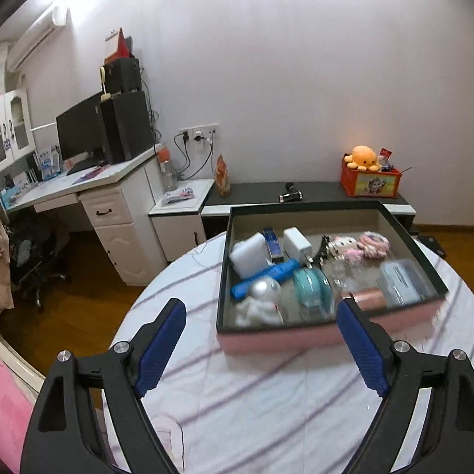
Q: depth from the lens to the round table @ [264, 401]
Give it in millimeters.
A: 184 millimeters.
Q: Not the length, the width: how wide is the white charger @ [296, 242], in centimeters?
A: 3.8 centimeters.
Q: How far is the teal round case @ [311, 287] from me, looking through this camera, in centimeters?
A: 24.3 centimeters.
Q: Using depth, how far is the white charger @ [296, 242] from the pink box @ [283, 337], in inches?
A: 5.9 inches.
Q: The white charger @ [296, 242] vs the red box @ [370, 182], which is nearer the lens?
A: The white charger.
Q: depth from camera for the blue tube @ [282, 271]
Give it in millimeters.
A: 308 millimeters.
